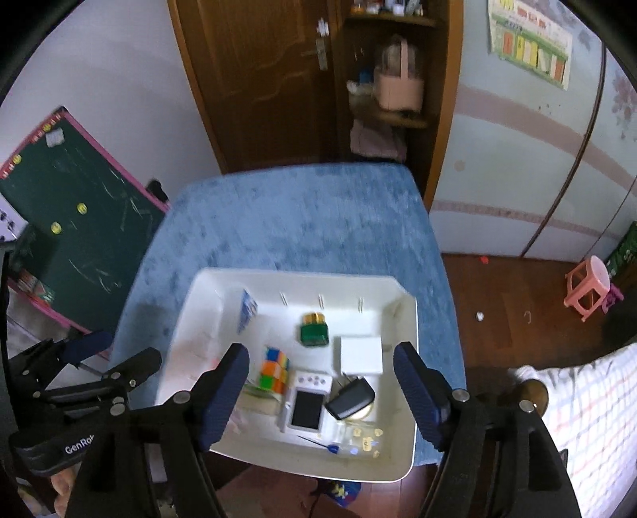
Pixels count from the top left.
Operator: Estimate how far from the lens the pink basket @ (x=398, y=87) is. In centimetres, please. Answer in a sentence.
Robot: Measured from the camera, the pink basket @ (x=398, y=87) is 64.6 centimetres away.
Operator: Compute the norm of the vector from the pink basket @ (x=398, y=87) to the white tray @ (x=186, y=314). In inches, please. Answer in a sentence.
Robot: The direct distance between the pink basket @ (x=398, y=87) and the white tray @ (x=186, y=314) works out to 36.8 inches.
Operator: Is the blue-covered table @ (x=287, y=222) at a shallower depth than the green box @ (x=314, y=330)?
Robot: no
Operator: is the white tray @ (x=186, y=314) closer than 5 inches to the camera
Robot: no
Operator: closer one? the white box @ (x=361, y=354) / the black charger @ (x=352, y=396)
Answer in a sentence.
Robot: Looking at the white box @ (x=361, y=354) and the black charger @ (x=352, y=396), the camera sits closer to the black charger.
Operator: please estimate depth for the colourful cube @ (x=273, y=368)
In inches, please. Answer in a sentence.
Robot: The distance from the camera to the colourful cube @ (x=273, y=368) is 11.0 inches.
